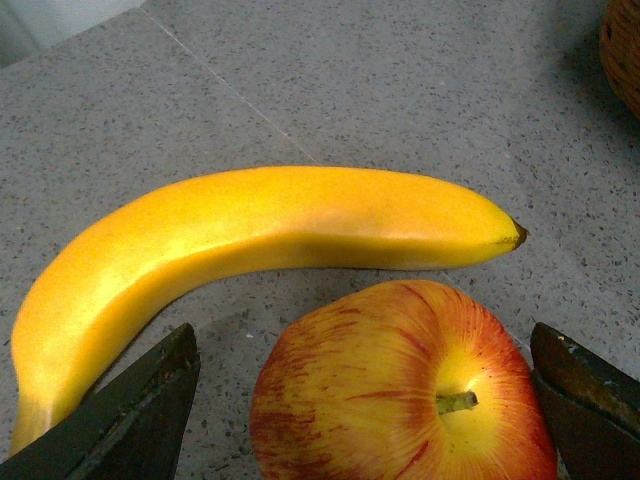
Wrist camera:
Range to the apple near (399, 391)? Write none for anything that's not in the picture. The picture puts the apple near (399, 391) at a depth of 78 millimeters.
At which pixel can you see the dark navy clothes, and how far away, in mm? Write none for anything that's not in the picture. none
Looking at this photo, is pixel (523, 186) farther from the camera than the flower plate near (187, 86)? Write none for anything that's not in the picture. none
